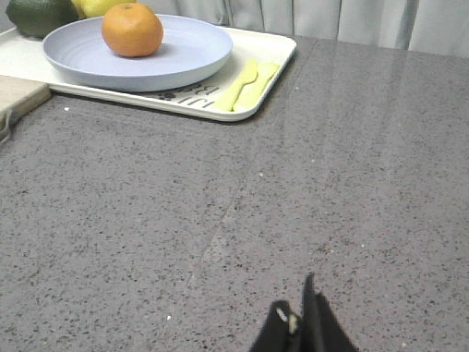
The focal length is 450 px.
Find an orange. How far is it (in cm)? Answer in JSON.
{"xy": [131, 28], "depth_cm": 55.5}
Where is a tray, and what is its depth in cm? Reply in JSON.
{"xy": [22, 60], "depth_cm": 57.5}
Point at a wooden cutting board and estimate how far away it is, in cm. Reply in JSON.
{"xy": [20, 95], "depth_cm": 46.9}
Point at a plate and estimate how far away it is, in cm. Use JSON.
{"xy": [195, 49], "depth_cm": 64.5}
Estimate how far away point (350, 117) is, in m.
0.517
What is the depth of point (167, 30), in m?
0.669
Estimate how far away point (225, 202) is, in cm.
37.9
